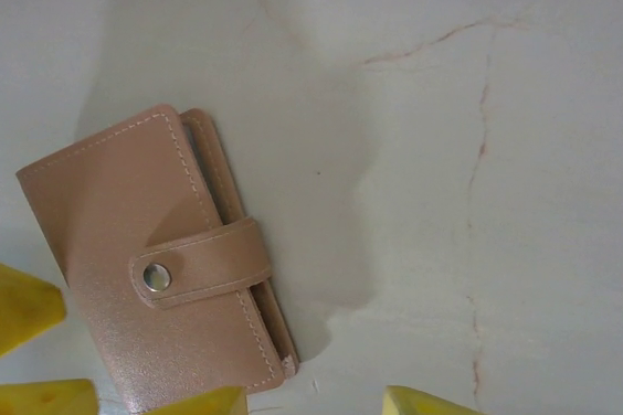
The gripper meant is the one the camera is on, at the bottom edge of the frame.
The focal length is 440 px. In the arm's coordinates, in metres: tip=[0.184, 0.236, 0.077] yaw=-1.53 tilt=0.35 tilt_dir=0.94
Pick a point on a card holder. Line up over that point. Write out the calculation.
Card holder: at (157, 265)
Where the gripper would land: (363, 307)
Error right in the picture ≈ -0.066 m
Error up in the picture ≈ 0.017 m
Picture right, in the arm's axes = (cos(yaw), sin(yaw)) = (cos(-1.53), sin(-1.53)) = (0.041, -0.999)
Picture up, in the arm's axes = (-sin(yaw), cos(yaw)) = (0.999, 0.041)
Move = error right × picture right + error up × picture up = -0.066 × (0.041, -0.999) + 0.017 × (0.999, 0.041) = (0.014, 0.067) m
Target = tip + move = (0.184, 0.236) + (0.014, 0.067) = (0.198, 0.303) m
Length of the move = √(0.014² + 0.067²) = 0.068 m
Lined up before the move (within 0.02 m)? 0.068 ≥ 0.02, so no
